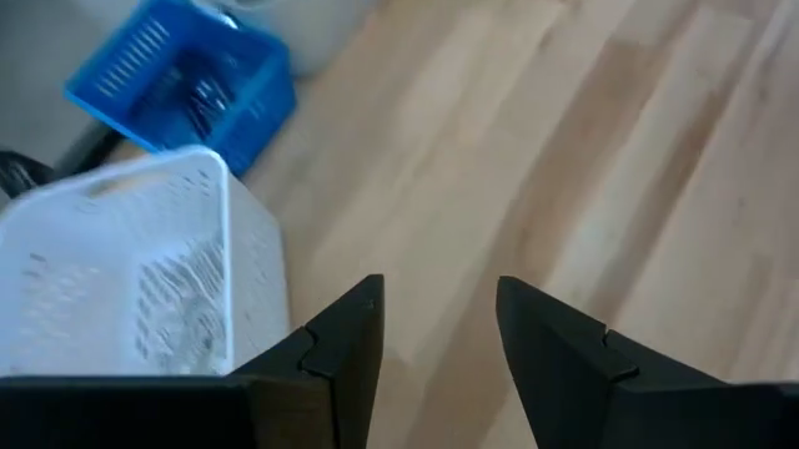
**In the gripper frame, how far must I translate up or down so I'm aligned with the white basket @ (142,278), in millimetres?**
down: 83 mm

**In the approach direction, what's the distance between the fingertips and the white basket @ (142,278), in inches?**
7 in

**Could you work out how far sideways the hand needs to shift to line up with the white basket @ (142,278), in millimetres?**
left: 205 mm

